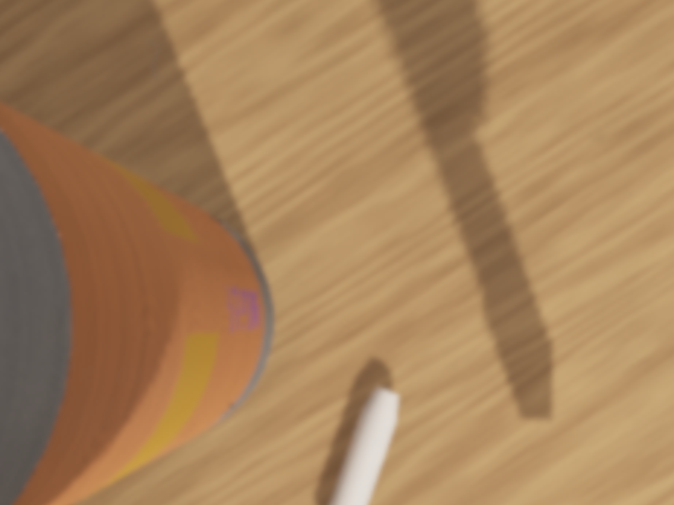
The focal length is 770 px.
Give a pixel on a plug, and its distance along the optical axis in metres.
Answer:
(357,480), 0.190 metres

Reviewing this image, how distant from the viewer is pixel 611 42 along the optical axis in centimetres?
20.4

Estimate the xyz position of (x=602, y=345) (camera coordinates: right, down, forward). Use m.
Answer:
(0.071, 0.025, 0.197)

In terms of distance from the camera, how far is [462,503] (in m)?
0.197

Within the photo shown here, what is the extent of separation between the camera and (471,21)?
0.207 m

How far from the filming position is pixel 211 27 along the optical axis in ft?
0.701

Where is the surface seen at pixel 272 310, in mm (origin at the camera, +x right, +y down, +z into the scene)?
(-16, 16, 204)

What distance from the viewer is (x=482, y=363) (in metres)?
0.199

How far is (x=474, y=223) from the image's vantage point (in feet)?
0.665

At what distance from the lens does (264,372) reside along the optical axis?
205 millimetres

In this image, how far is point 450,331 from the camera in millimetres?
201
